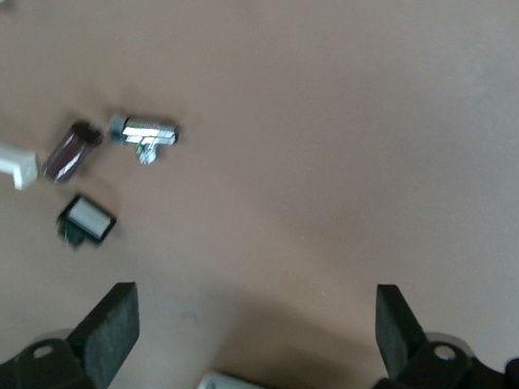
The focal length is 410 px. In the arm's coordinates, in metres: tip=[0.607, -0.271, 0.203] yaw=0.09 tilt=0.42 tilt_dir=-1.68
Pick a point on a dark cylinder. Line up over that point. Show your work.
Dark cylinder: at (84, 137)
Going straight down, the gripper lands at: (289, 109)
Offset right in the image: about -0.183 m
Offset up in the image: about -0.023 m
Image right, in the arm's axes = (cos(yaw), sin(yaw)) = (cos(0.09), sin(0.09)) = (0.996, 0.090)
Image up, in the arm's axes = (-sin(yaw), cos(yaw)) = (-0.090, 0.996)
Move = offset right * image right + offset up * image up = -0.183 * (0.996, 0.090) + (-0.023) * (-0.090, 0.996) = (-0.180, -0.039) m
Goal = tip + move = (0.607, -0.271) + (-0.180, -0.039) = (0.427, -0.310) m
Distance to move = sqrt((-0.180)^2 + (-0.039)^2) = 0.184 m
Already lined up (within 0.02 m)? 0.184 >= 0.02, so no
